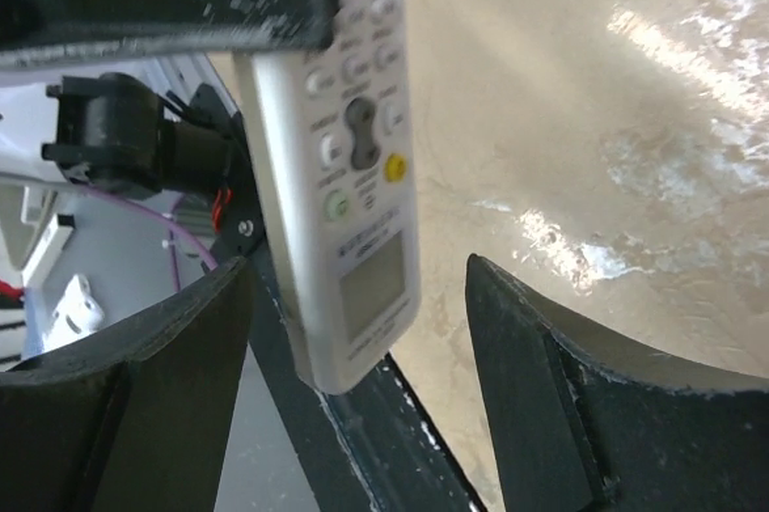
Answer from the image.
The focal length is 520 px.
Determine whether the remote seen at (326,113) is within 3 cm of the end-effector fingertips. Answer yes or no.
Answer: no
